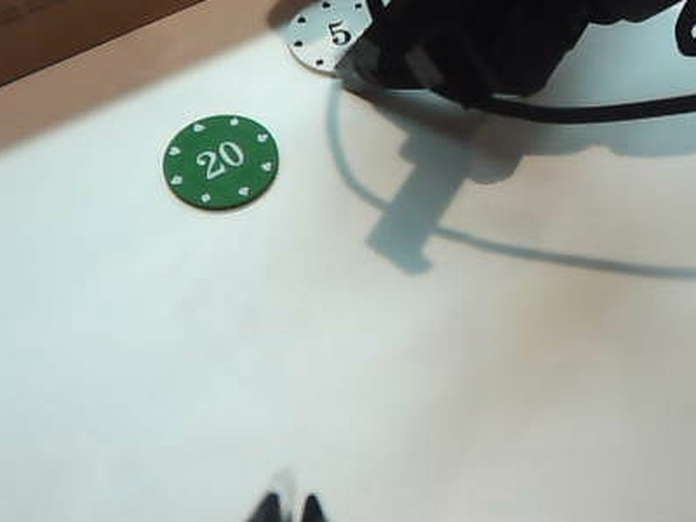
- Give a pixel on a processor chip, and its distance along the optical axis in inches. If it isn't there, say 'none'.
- none
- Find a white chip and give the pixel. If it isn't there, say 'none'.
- (327, 32)
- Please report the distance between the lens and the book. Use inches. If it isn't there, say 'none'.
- none
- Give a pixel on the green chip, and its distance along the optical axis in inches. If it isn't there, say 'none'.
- (220, 166), 10.3 inches
